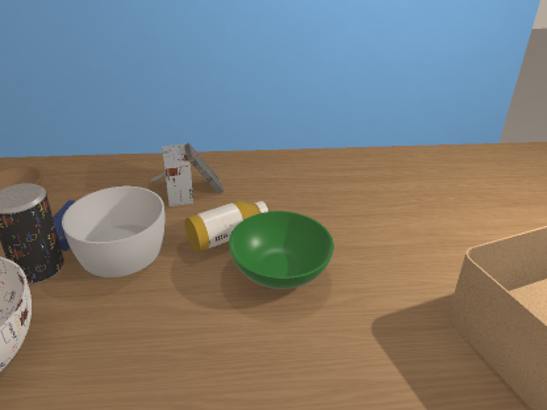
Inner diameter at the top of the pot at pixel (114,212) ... 0.131 m
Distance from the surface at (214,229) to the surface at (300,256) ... 0.128 m
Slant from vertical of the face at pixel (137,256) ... 11°
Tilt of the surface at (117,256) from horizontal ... 82°
